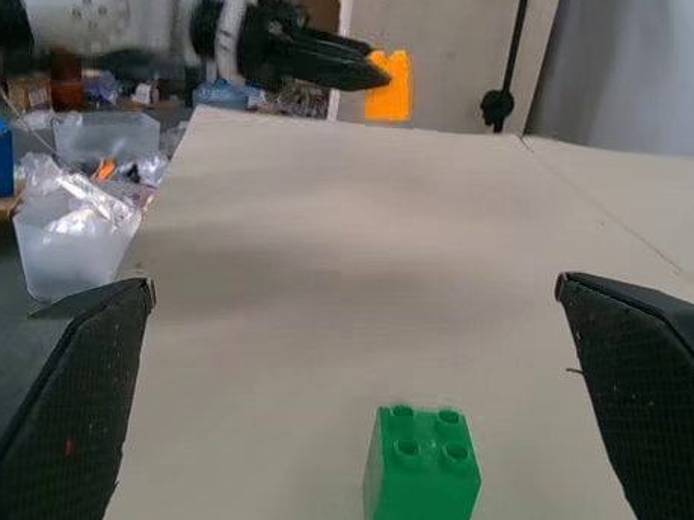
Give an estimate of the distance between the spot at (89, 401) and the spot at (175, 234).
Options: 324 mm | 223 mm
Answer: 324 mm
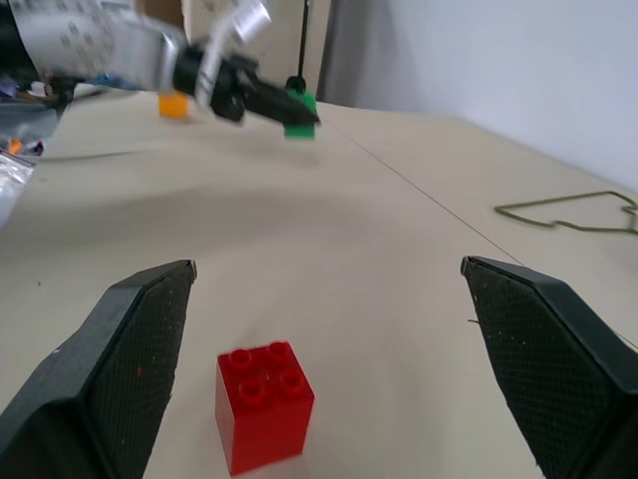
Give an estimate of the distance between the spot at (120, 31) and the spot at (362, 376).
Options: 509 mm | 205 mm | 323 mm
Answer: 323 mm
